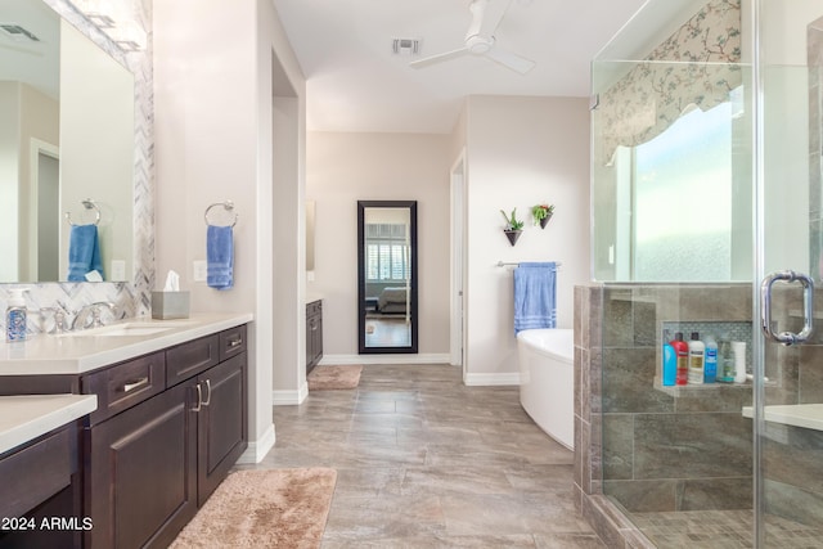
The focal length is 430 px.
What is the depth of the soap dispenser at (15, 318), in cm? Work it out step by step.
Endpoints: (16, 287), (16, 341)
Actual span ≈ 18.6 cm
Span in pixels = 341 − 287 = 54 px
Distance = focal length × actual span / span in pixels = 430 × 18.6 / 54 = 148.1 cm
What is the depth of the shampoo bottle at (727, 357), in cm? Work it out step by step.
Endpoints: (726, 337), (726, 383)
Actual span ≈ 19.1 cm
Span in pixels = 383 − 337 = 46 px
Distance = focal length × actual span / span in pixels = 430 × 19.1 / 46 = 178.5 cm
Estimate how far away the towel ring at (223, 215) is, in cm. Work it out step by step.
Endpoints: (203, 214), (237, 214)
Actual span ≈ 19.4 cm
Span in pixels = 237 − 203 = 34 px
Distance = focal length × actual span / span in pixels = 430 × 19.4 / 34 = 245.4 cm
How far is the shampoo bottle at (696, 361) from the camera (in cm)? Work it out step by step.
Endpoints: (696, 331), (696, 384)
Actual span ≈ 22.6 cm
Span in pixels = 384 − 331 = 53 px
Distance = focal length × actual span / span in pixels = 430 × 22.6 / 53 = 183.4 cm
